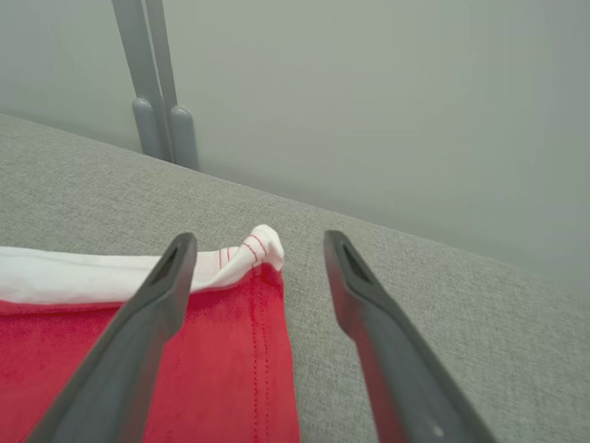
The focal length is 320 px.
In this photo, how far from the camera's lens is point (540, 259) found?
50.2 centimetres

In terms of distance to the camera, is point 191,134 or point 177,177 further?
point 191,134

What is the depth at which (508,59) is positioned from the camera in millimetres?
371

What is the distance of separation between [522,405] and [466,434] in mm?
163

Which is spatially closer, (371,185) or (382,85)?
(382,85)

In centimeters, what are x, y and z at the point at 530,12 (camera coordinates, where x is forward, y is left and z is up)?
(33.7, -23.1, 20.6)

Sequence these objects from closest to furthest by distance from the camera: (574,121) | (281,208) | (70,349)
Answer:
(70,349) → (281,208) → (574,121)

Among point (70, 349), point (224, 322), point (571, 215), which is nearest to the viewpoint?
point (70, 349)

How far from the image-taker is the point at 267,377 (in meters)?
0.16

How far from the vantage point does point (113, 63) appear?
470 millimetres

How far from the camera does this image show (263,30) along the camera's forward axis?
15.66 inches

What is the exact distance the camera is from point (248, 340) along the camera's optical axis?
0.559 feet

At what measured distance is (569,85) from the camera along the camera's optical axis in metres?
0.37

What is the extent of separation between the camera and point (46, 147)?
0.812ft

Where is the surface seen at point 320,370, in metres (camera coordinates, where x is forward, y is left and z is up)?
(0.169, -0.012, -0.076)

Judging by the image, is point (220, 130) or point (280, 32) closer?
point (280, 32)

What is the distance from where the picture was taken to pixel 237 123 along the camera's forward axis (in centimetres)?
50.6

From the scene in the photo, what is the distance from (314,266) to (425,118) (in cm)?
31.6

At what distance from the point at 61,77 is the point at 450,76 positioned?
1.979ft

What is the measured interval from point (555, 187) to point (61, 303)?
52.3 cm

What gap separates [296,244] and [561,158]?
371 millimetres

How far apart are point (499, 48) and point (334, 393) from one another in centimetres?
38.9

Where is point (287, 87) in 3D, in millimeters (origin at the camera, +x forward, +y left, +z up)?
(446, 11, 184)
